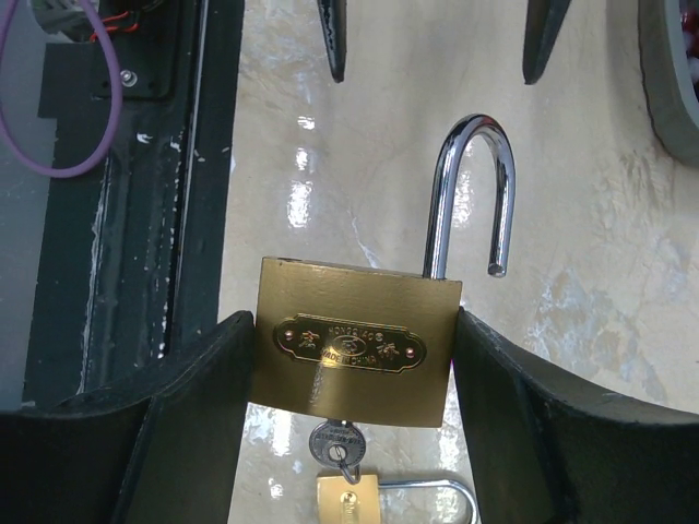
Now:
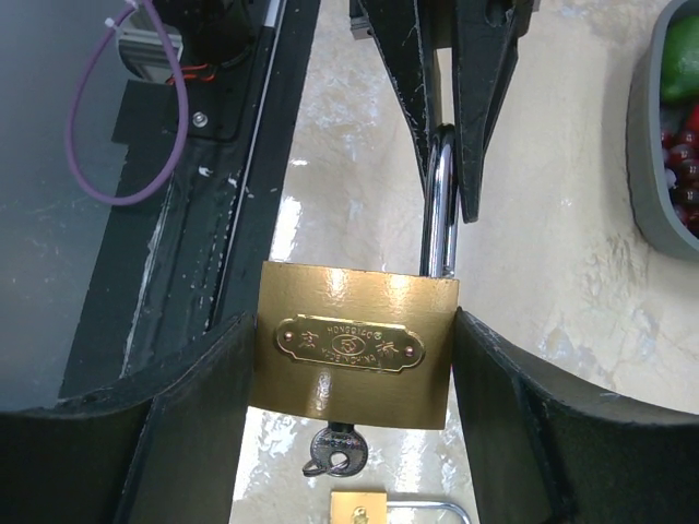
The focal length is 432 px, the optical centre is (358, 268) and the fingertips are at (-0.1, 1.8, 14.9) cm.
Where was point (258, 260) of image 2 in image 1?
[216, 232]
